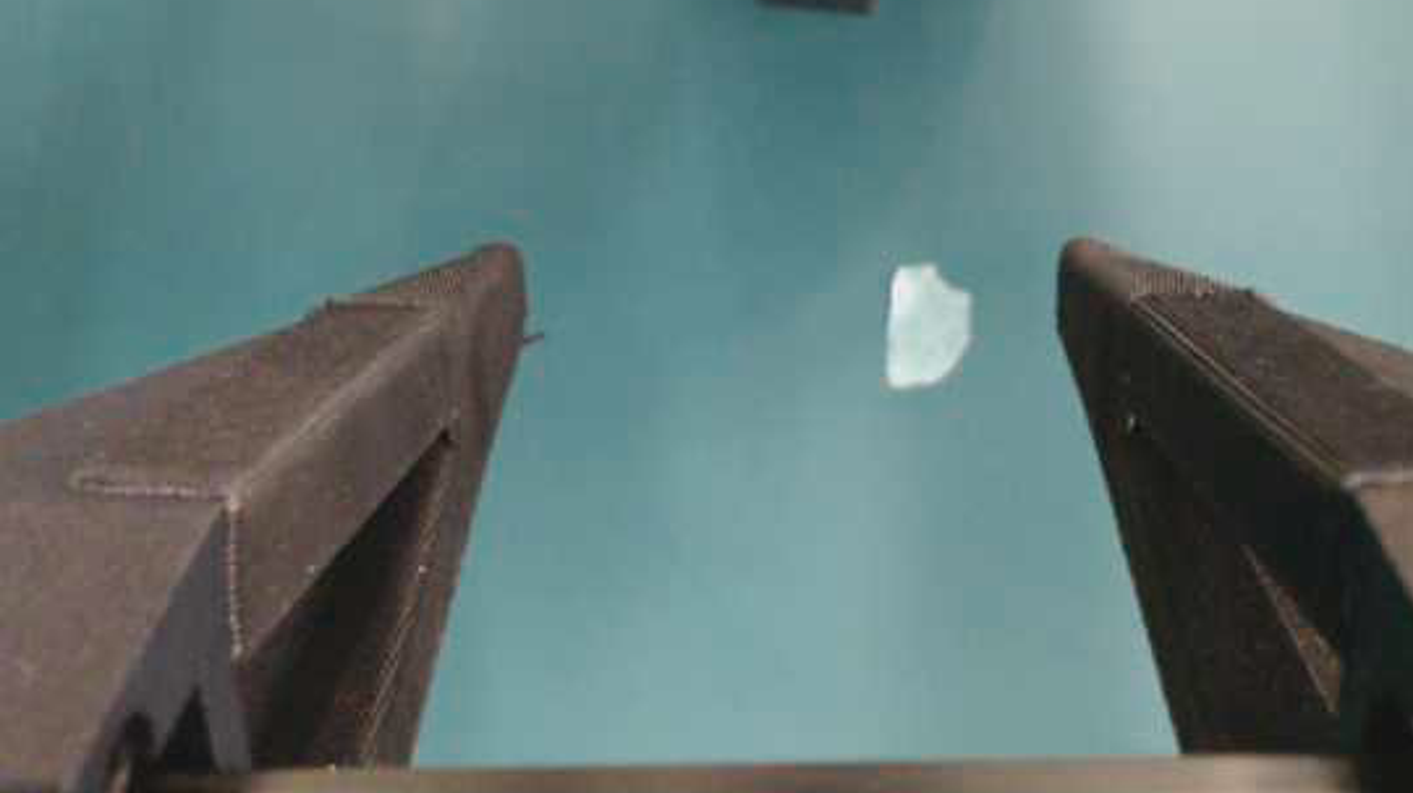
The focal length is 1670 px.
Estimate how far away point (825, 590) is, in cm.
23.5
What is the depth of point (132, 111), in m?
0.26
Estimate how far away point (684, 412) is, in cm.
24.2
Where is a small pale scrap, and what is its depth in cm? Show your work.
Position in the image: (927, 328)
Opposite edges: (927, 263), (927, 388)
Span in pixels = 388 − 263 = 125 px
Actual span ≈ 1.9 cm
Distance from the camera = focal length × actual span / span in pixels = 1670 × 1.9 / 125 = 25.4 cm
